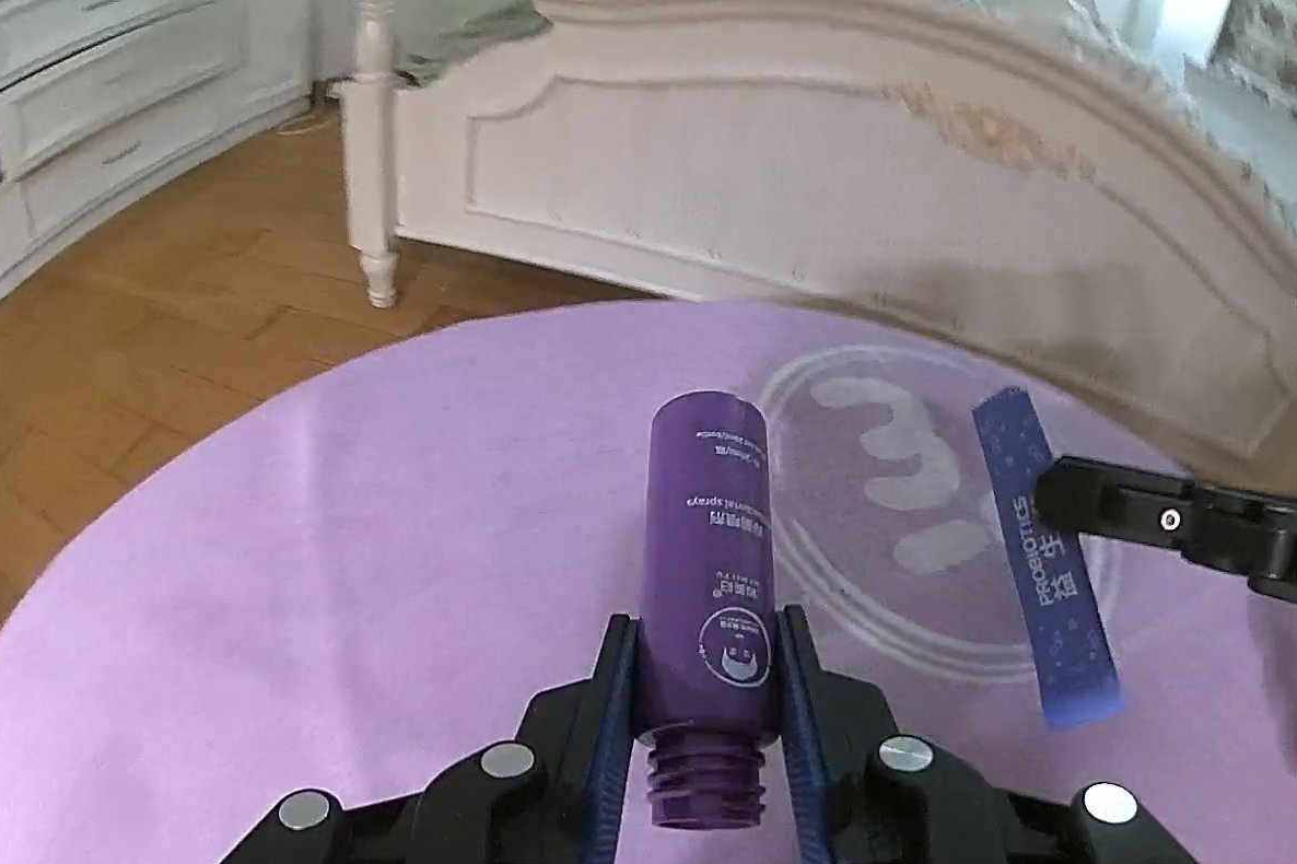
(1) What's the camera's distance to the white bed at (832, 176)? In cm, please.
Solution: 90.8
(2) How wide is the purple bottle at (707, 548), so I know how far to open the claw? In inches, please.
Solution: 0.9
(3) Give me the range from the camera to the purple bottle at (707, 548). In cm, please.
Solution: 11.8
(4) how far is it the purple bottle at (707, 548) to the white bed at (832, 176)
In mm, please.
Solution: 920
